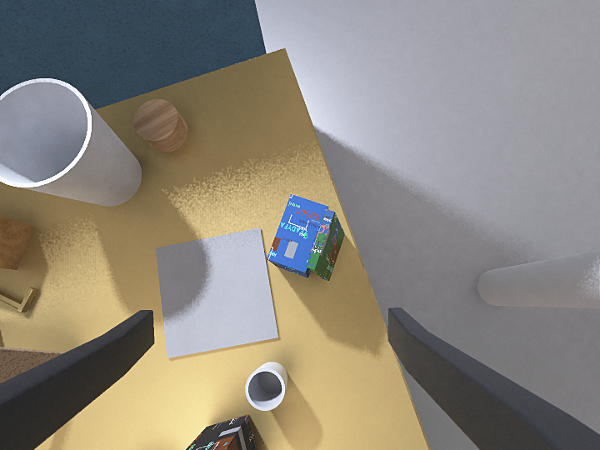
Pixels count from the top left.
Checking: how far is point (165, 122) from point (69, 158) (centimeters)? 9.6 centimeters.
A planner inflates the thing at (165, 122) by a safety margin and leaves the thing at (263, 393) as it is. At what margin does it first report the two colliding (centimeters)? 22.1 centimeters.
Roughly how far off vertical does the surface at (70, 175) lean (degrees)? 6°.
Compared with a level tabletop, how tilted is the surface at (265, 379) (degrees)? 0°.
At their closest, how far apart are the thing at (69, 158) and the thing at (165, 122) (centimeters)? 1.5 centimeters.
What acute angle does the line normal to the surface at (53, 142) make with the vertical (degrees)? 83°.
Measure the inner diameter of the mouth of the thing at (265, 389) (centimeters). 2.6 centimeters.
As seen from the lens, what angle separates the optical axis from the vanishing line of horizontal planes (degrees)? 78°.
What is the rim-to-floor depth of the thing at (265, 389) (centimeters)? 3.7 centimeters.
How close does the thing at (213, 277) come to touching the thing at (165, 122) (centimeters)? 9.4 centimeters.
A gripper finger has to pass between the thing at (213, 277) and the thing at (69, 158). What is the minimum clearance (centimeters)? 5.7 centimeters.
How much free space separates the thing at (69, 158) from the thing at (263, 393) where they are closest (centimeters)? 19.5 centimeters.
